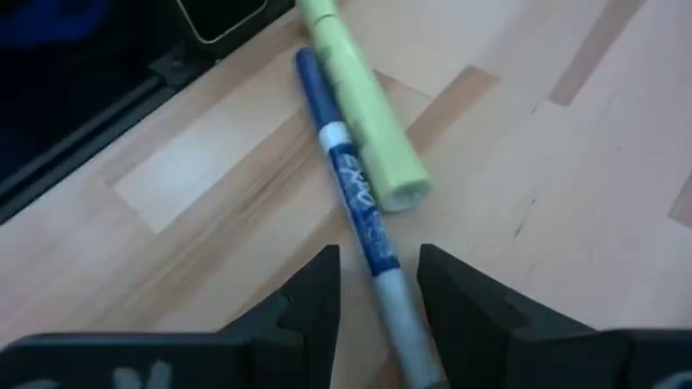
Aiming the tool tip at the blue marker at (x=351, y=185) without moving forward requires 1 centimeter left and 2 centimeters up.
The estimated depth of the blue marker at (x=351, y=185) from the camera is 11 centimeters.
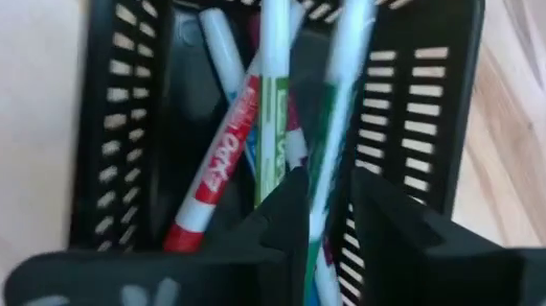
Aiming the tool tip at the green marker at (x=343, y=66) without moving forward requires 1 centimeter right and 3 centimeters up.
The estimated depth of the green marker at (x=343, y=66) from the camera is 12 centimeters.
